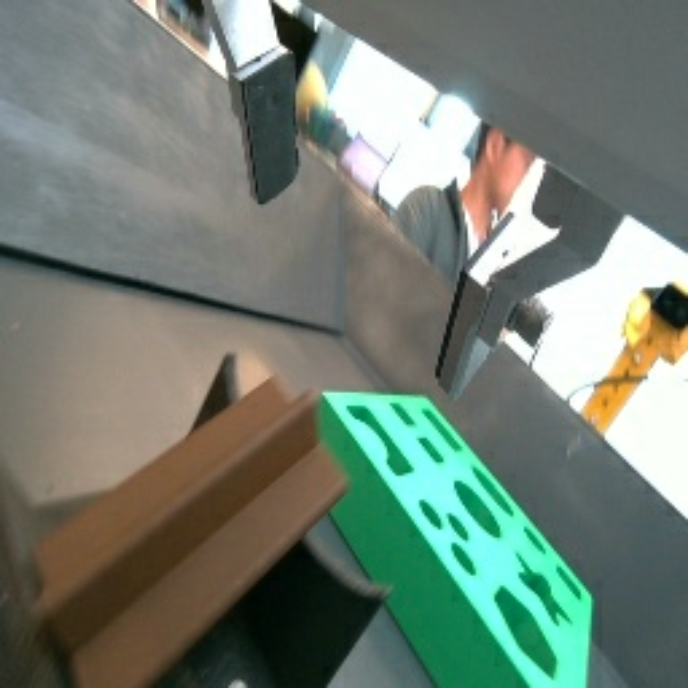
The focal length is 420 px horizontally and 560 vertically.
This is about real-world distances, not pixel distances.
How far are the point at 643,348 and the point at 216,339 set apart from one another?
534 millimetres

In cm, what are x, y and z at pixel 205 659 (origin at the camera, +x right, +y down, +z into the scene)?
(-5.7, 10.4, 18.2)

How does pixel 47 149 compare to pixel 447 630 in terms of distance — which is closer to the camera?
pixel 447 630

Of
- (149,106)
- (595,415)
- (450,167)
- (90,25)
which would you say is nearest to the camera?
(90,25)

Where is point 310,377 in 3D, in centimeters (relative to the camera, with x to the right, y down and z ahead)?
(-3.0, 2.9, 48.0)

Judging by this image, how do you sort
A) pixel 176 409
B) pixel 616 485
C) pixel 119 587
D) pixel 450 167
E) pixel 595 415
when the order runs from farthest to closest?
pixel 450 167 → pixel 595 415 → pixel 616 485 → pixel 176 409 → pixel 119 587

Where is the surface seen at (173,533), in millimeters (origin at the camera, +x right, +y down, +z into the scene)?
(-54, 47, 139)

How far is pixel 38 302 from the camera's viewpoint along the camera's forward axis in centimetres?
27.8

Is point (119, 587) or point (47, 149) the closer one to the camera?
point (119, 587)

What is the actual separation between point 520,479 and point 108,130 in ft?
1.78

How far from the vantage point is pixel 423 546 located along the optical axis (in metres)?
0.28

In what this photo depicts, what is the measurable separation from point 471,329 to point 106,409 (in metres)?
0.22

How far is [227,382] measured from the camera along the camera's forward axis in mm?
219

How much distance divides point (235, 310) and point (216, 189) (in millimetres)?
101

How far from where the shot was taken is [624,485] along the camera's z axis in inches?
19.47

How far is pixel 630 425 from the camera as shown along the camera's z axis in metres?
1.69

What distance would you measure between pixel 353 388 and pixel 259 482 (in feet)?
1.26

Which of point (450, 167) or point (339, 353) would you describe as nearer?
point (339, 353)

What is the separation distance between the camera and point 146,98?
1.287ft

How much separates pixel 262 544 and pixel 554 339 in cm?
191.6

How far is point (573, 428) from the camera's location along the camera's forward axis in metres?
0.53

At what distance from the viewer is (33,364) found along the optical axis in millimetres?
241

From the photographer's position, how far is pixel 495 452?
55.7 cm
